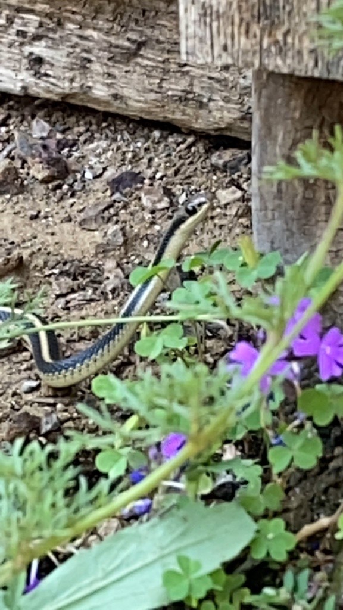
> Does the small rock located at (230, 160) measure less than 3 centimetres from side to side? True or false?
True
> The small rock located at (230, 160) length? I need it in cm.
2.4 centimetres
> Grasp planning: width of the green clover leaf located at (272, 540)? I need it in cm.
1.5 centimetres
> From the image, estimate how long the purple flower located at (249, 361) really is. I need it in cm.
2.3 centimetres
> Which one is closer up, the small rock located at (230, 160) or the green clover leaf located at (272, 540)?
The green clover leaf
